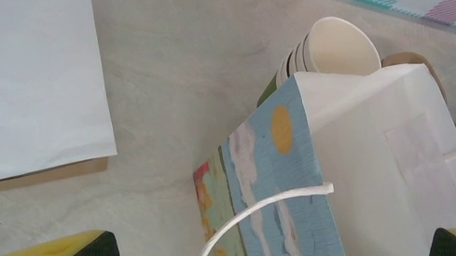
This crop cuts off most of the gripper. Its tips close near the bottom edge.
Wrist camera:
How deep is the cup at [336, 48] relative to the fingertips, in the gripper's pointing direction?
Close to 32.4 cm.

Where's the paper bag at [380, 128] relative to the claw, left or right?
Right.

Determine if the cup at [336, 48] is positioned left of the end effector.
No

